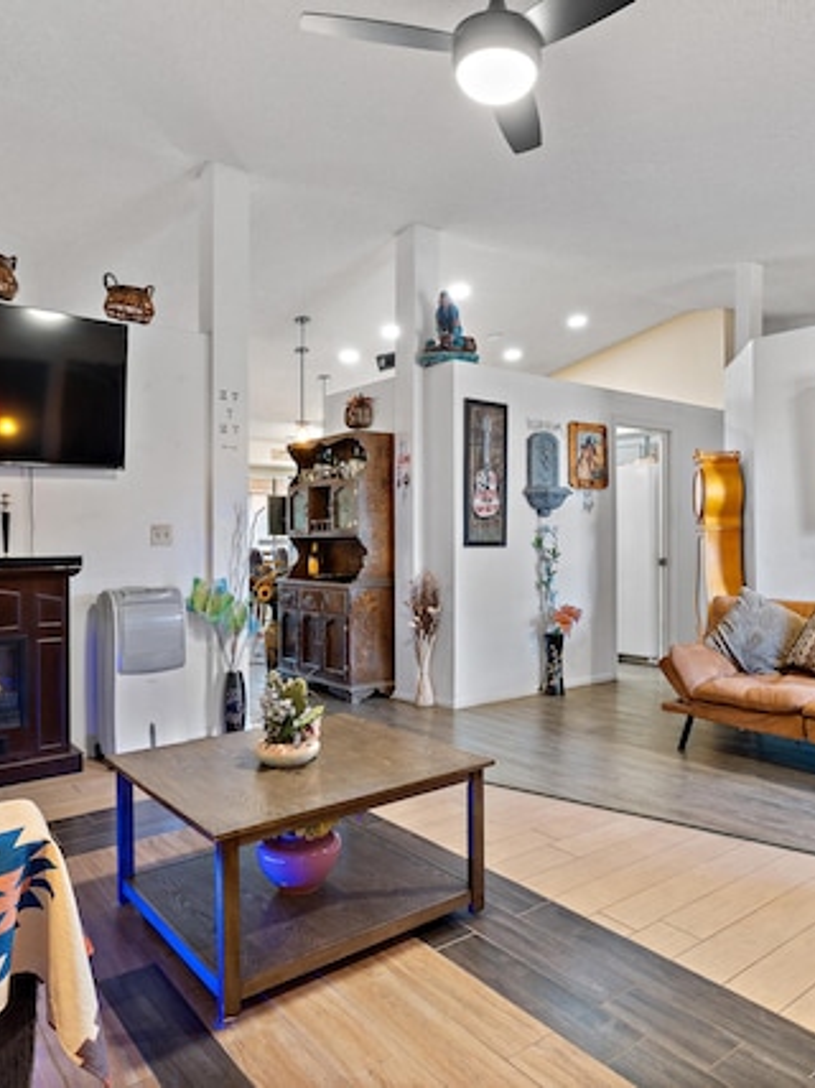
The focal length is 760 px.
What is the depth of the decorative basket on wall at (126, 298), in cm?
424.2
